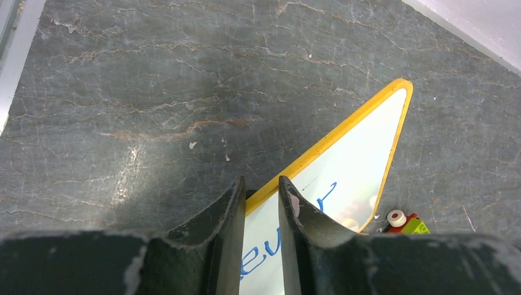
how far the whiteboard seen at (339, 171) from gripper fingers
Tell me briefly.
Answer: Estimated at 8.1 cm.
